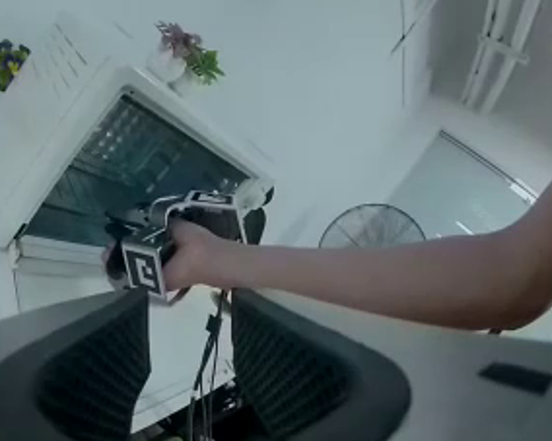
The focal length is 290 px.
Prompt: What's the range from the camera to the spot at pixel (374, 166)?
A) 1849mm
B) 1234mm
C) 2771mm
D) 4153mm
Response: C

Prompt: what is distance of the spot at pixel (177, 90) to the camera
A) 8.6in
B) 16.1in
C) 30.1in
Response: B

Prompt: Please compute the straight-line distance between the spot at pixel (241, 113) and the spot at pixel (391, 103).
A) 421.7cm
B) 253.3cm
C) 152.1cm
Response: C

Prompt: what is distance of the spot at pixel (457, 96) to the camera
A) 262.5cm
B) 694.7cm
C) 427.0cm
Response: A

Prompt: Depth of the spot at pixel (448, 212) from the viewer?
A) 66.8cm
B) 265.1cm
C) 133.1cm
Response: B

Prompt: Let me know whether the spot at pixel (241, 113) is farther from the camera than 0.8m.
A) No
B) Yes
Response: B

